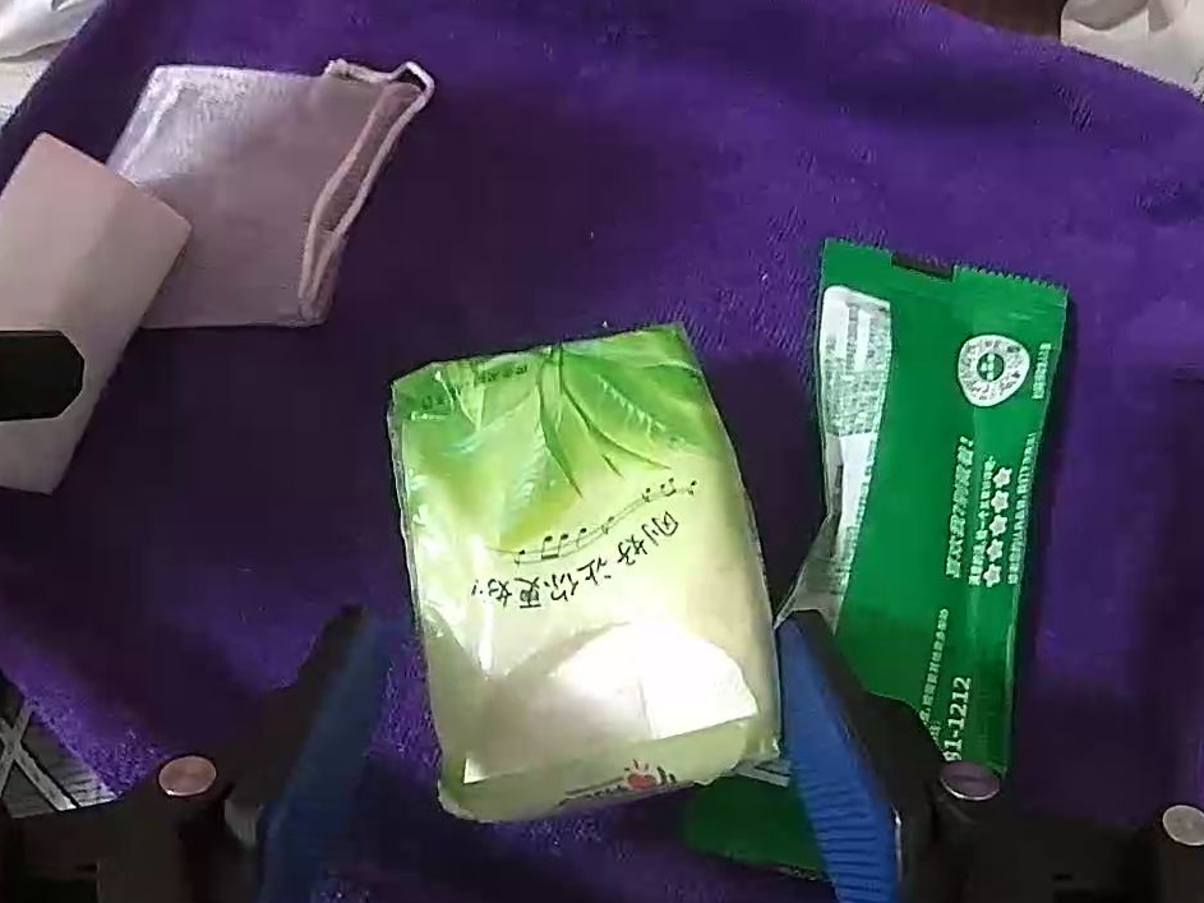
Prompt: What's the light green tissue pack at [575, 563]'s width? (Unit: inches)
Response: 2.2 inches

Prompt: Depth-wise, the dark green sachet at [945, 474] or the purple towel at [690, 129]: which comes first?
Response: The dark green sachet

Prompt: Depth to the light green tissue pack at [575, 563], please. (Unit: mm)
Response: 117 millimetres

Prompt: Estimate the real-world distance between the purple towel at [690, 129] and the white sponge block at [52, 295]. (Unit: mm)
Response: 156 millimetres

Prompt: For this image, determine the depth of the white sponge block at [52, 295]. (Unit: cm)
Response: 15.0 centimetres

